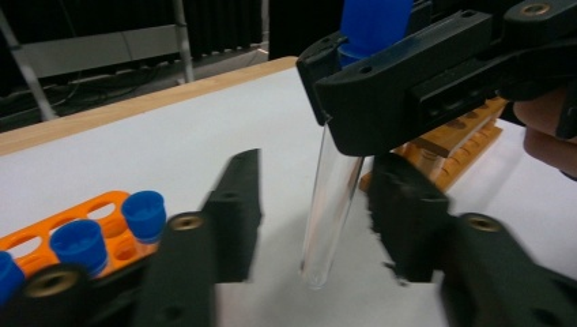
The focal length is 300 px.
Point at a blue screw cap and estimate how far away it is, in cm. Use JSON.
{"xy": [143, 206], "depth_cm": 12.0}
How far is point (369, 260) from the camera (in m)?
0.245
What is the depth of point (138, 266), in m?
0.067
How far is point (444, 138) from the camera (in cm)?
24.0
